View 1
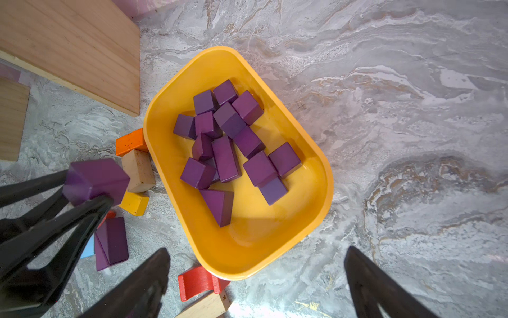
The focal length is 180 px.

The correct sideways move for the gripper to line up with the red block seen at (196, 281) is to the left.
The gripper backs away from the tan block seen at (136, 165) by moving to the right.
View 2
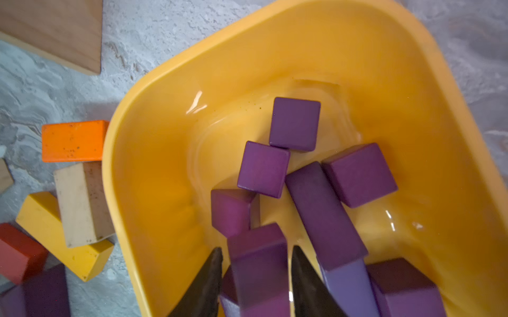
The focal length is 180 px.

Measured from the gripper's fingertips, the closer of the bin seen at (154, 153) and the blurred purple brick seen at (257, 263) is the blurred purple brick.
